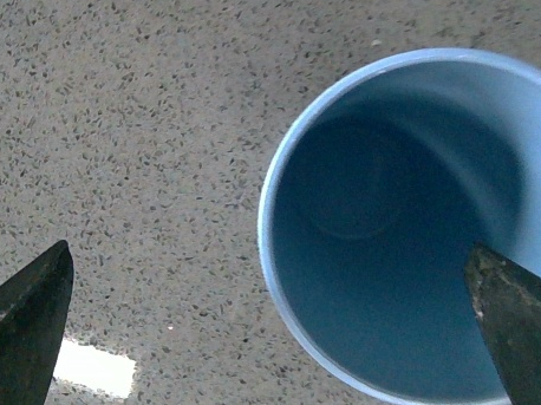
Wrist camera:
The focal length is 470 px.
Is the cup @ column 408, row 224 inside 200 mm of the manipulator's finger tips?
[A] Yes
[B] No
A

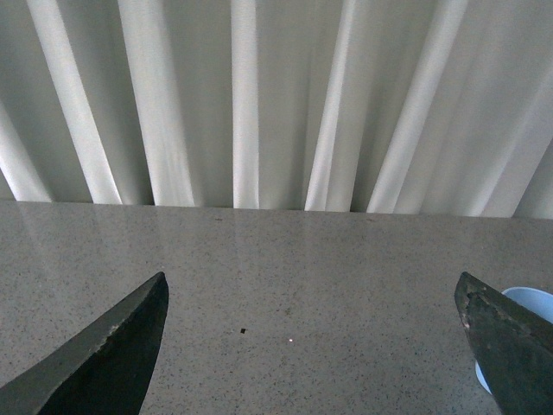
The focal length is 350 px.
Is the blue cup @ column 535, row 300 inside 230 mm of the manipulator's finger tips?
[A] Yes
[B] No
B

